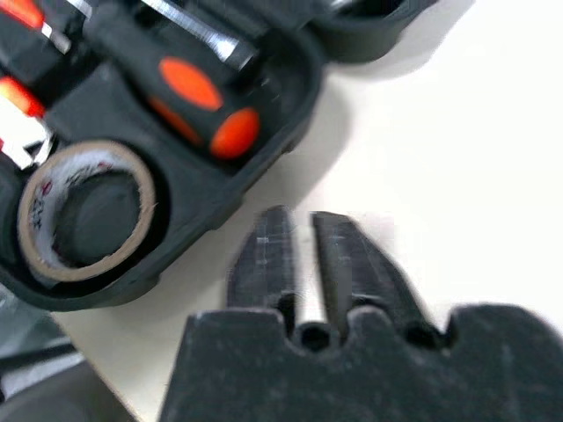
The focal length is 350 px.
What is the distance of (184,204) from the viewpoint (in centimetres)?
13.2

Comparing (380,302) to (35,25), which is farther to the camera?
(35,25)

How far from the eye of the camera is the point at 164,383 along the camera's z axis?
13.2 cm

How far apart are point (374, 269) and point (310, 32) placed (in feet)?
0.392

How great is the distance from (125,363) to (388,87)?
16.1 centimetres

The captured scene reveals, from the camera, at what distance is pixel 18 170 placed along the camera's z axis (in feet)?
0.457

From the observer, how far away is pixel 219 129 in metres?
0.129

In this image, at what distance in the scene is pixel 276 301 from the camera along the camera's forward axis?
6.6 cm

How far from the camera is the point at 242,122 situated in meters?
0.130

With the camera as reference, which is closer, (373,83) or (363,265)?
(363,265)

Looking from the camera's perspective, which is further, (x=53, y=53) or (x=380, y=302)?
(x=53, y=53)

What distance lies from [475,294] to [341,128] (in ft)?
0.281

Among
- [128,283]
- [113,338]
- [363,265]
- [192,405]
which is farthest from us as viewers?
[113,338]

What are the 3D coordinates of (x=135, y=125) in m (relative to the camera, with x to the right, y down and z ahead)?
(-0.058, -0.035, 0.143)

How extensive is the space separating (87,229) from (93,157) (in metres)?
0.029

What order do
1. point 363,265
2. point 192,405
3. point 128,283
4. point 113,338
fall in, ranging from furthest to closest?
1. point 113,338
2. point 128,283
3. point 363,265
4. point 192,405

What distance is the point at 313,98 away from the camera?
0.422 feet

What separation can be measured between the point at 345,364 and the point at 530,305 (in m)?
0.116

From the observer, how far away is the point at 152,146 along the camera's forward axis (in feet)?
0.458

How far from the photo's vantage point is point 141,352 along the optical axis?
0.446 ft

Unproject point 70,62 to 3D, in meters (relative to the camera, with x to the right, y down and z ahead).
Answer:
(-0.092, -0.065, 0.154)

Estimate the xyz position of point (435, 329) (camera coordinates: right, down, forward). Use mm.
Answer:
(28, 21, 61)

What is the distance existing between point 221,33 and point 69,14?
68mm
